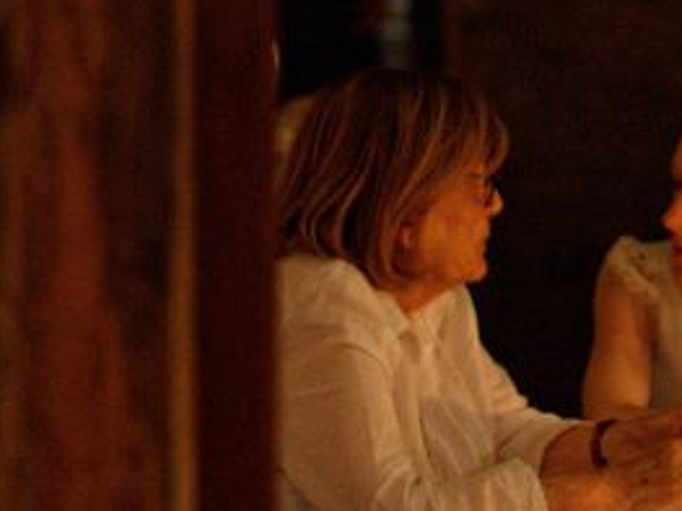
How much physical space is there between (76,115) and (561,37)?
16.6 ft

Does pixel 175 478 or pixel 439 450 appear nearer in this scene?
pixel 175 478

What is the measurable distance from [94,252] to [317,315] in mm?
1203

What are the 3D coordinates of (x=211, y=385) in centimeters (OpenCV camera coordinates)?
(-10, 10, 178)

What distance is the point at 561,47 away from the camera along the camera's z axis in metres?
6.62

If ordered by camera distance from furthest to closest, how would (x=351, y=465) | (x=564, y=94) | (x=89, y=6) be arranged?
(x=564, y=94)
(x=351, y=465)
(x=89, y=6)

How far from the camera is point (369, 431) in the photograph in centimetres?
277

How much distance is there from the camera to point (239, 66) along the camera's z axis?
177 cm

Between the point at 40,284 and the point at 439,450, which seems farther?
the point at 439,450

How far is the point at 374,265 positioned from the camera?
117 inches

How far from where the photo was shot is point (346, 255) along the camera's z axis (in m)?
2.97

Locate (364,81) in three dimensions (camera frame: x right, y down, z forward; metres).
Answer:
(0.03, -0.22, 2.99)

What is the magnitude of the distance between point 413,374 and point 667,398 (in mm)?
640

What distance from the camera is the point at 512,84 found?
21.8ft

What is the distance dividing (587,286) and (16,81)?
16.5 ft

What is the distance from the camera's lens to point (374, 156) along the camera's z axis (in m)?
2.95

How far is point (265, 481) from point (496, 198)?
4.32 feet

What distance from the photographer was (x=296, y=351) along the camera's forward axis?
282cm

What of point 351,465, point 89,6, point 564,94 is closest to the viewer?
point 89,6

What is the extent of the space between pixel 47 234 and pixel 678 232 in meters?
1.81

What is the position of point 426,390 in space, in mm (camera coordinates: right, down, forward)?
(110, 174, 3004)

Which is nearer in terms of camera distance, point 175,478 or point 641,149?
point 175,478

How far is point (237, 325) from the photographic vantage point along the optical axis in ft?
5.85
